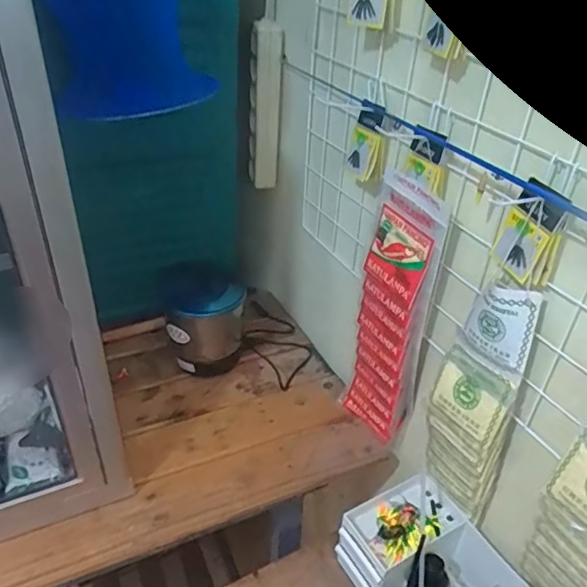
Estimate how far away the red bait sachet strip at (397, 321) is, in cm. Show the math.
Edges: (416, 180), (369, 426)
Actual span: about 33.8 cm
Apparent span = sqrt((416 - 369)^2 + (426 - 180)^2) = 250 px
Focal length: about 560 px
Distance from the camera = focal length * actual span / apparent span = 560 * 33.8 / 250 = 75.7 cm
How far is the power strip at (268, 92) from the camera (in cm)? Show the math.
Edges: (268, 19), (262, 189)
Actual span: about 27.5 cm
Apparent span = sqrt((268 - 262)^2 + (189 - 19)^2) = 170 px
Distance from the camera = focal length * actual span / apparent span = 560 * 27.5 / 170 = 90.6 cm
